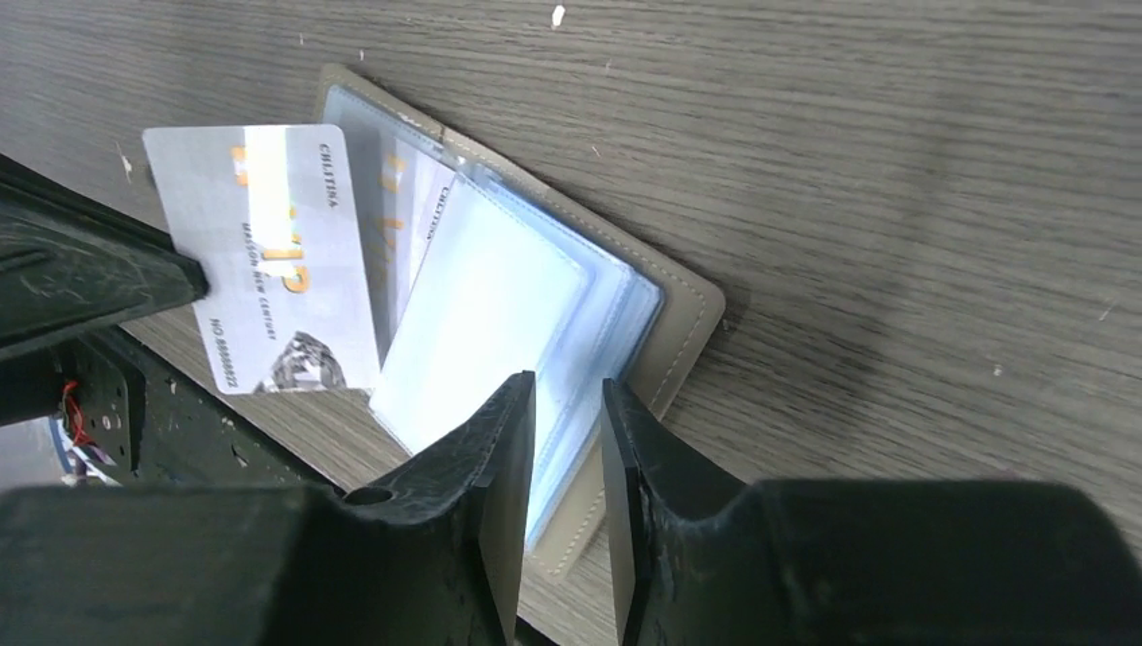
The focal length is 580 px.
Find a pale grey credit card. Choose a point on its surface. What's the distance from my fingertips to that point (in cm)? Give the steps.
Where the fingertips would meet: pixel (562, 391), depth ≈ 14.9 cm
Pale grey credit card: pixel (251, 181), depth ≈ 16.8 cm
Ahead = object depth - fingertip depth = 16.8 - 14.9 = 1.9 cm
Right of the fingertips ≈ -9.1 cm
Down from the fingertips ≈ -5.9 cm
Distance = sqrt(ahead^2 + right^2 + down^2) = sqrt(1.9^2 + (-9.1)^2 + (-5.9)^2) = 11.0 cm
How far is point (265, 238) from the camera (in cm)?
17.5
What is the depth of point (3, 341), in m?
0.164
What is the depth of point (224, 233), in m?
0.172
